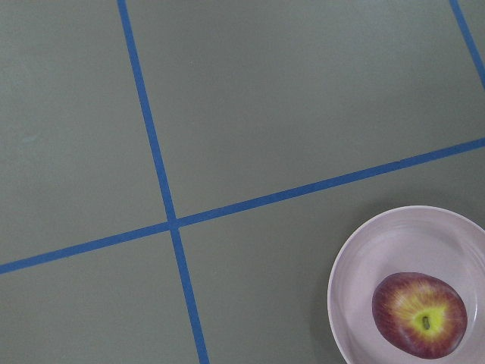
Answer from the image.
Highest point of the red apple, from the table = 6.5 cm
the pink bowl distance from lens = 38.9 cm
